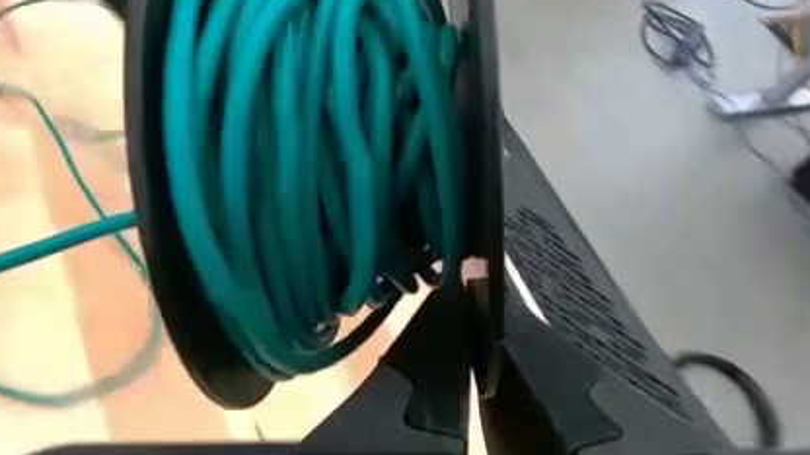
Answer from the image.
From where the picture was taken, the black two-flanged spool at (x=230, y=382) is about 9.5 cm away.
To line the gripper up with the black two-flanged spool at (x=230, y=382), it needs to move 3.8 cm left.
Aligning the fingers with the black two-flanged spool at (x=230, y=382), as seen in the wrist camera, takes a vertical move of 0.3 cm down.
